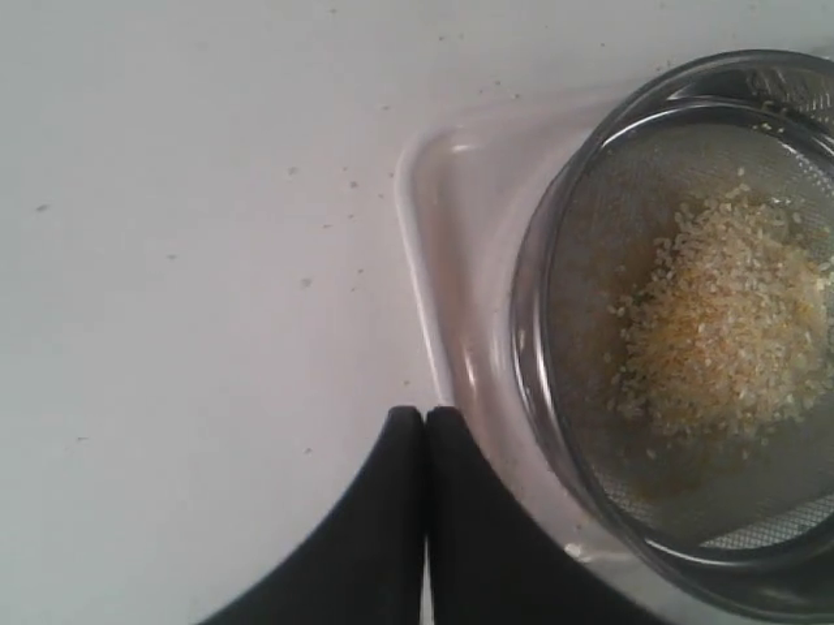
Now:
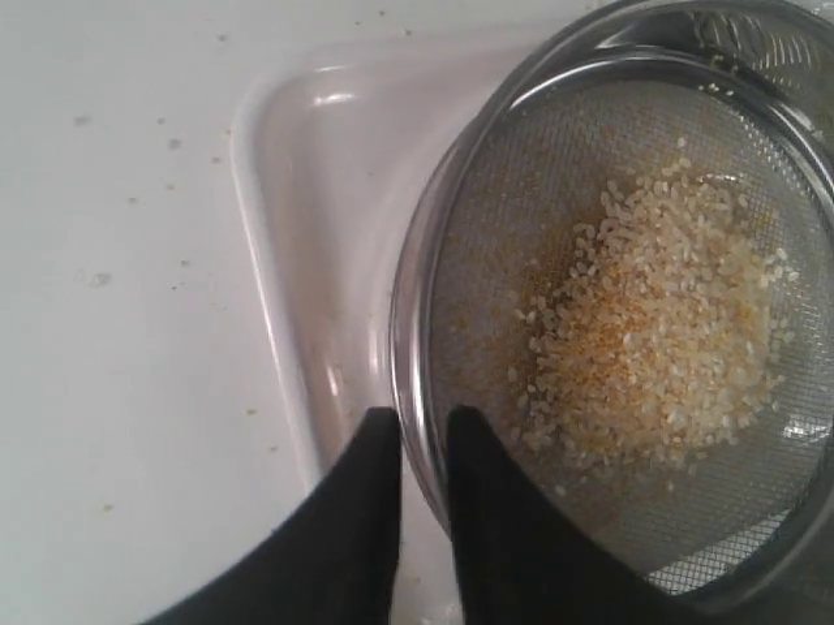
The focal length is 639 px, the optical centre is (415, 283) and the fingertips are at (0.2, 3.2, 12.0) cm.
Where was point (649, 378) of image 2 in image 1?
[722, 360]
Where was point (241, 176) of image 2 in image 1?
[402, 207]
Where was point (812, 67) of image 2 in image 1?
out of view
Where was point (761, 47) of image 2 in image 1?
[807, 94]
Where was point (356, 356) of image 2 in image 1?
[484, 341]
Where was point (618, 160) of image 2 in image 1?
[688, 187]
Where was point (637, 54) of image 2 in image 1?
[699, 102]
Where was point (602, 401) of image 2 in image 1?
[682, 380]
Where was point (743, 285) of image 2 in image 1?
[800, 286]
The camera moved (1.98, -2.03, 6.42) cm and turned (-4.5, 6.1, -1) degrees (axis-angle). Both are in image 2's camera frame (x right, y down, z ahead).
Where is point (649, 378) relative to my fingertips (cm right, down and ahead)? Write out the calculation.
In image 1: (722, 360)
Lens distortion: small
With the camera's turn undone = (722, 360) rotated by (4.5, -6.1, 1) degrees = (640, 312)
Parallax in y = 312 - 378 = -66 px
Pixels from centre = 312 - 283 = 29 px
Depth = (focal length * move down - pixels from centre * move ahead) / parallax = (639 * (-2.03) - 29 * 6.42) / (-66) = (-1297.17 - 186.18) / (-66) = -1483.35 / (-66) = 22.5 cm
Right of the camera = (x - centre x) * depth / focal length = (649 - 415) * 22.5 / 639 = 8.2 cm
Down from the camera = (y - centre y) * depth / focal length = (378 - 283) * 22.5 / 639 = 3.3 cm
Offset = (right, down, depth) - fingertips = (8.2, 3.3, 22.5) - (0.2, 3.2, 12.0) = (8.0, 0.1, 10.5) cm
Would the fingertips close on that exact spot? no
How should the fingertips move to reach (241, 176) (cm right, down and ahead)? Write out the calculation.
In image 1: (402, 207)
Lens distortion: small
With the camera's turn undone = (402, 207) rotated by (4.5, -6.1, 1) degrees = (335, 154)
Parallax in x = 335 - 241 = 94 px
Pixels from centre = 335 - 415 = -80 px
Depth = (focal length * move right - pixels from centre * move ahead) / parallax = (639 * 1.98 - (-80) * 6.42) / 94 = (1265.22 - (-513.6)) / 94 = 1778.82 / 94 = 18.9 cm
Right of the camera = (x - centre x) * depth / focal length = (241 - 415) * 18.9 / 639 = -5.1 cm
Down from the camera = (y - centre y) * depth / focal length = (176 - 283) * 18.9 / 639 = -3.2 cm
Offset = (right, down, depth) - fingertips = (-5.1, -3.2, 18.9) - (0.2, 3.2, 12.0) = (-5.3, -6.4, 6.9) cm
Would the fingertips close on that exact spot? no
